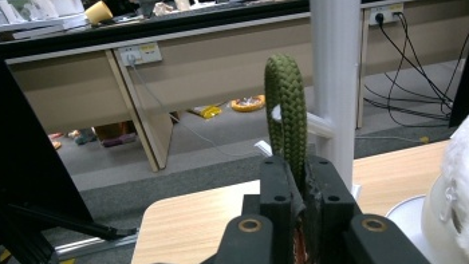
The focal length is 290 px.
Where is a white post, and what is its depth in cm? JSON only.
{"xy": [334, 12], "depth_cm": 11.8}
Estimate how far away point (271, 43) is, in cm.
141.6
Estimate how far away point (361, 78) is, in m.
1.630
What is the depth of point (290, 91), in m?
0.091
